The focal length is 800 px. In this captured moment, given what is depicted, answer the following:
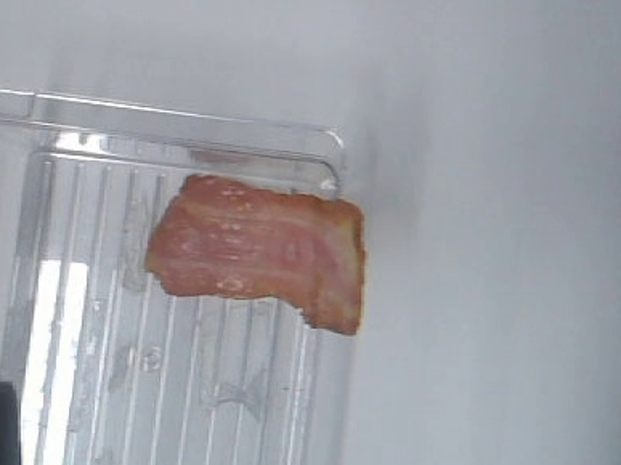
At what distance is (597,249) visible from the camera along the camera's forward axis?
0.334 metres

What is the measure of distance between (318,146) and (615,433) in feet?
0.567

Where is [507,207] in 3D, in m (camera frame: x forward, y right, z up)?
(0.333, 0.082, 0.010)

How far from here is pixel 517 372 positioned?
0.334 m

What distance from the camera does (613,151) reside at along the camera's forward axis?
33.4 cm

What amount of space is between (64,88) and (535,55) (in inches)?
7.60

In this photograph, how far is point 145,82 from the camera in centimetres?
32.9

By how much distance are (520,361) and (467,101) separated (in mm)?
111

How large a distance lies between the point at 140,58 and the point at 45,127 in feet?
0.154

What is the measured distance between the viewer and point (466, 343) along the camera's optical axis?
0.333m

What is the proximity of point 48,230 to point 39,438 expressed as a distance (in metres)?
0.084

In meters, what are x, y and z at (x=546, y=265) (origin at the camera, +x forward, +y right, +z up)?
(0.334, 0.099, -0.014)

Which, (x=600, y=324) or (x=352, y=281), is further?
(x=600, y=324)

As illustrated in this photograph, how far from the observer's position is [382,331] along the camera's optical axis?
0.332 m

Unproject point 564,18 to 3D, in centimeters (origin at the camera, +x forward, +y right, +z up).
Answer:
(33.3, 10.5, 8.9)

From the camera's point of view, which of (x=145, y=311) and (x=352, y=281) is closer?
(x=352, y=281)

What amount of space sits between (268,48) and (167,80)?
1.70 inches

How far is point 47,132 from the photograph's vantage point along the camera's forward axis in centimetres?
32.7

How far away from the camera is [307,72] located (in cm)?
33.1

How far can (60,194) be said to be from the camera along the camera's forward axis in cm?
32.8
